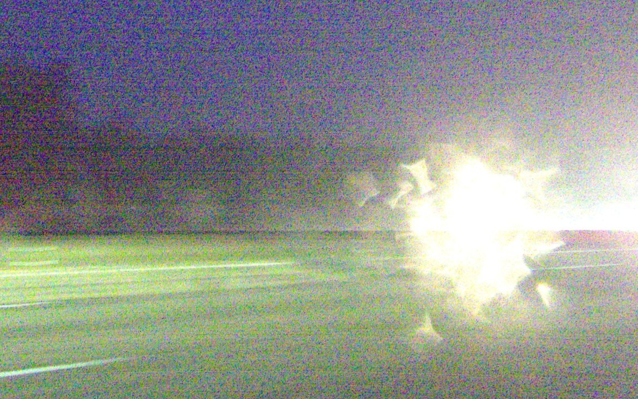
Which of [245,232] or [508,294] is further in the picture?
[245,232]

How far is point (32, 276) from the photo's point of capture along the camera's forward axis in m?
10.4

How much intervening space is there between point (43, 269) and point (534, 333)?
9982mm

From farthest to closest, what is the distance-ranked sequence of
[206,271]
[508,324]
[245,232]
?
1. [245,232]
2. [206,271]
3. [508,324]

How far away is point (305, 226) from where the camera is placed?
21.1m

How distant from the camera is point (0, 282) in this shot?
9.75m

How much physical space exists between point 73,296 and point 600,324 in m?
7.90

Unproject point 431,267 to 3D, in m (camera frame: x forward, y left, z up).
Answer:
(14.26, -2.81, -1.66)

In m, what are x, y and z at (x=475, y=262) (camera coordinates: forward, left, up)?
(15.36, -4.16, -1.65)

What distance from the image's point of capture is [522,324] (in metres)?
7.86

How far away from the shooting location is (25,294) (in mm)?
8432

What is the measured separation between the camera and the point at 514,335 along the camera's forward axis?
702 centimetres

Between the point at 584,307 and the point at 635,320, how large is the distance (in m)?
0.98

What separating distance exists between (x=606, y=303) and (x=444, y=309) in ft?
10.2

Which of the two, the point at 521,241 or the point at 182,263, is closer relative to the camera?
the point at 182,263

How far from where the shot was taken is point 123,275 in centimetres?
1104

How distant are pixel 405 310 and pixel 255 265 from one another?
5.66 m

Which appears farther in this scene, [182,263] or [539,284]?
[182,263]

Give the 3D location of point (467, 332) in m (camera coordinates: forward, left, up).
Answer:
(7.08, -1.84, -1.60)

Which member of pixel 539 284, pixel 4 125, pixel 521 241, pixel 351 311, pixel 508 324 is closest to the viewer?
pixel 508 324

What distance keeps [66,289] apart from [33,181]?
41024 mm

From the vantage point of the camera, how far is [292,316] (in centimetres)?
761

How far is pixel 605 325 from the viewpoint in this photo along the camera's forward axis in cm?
783
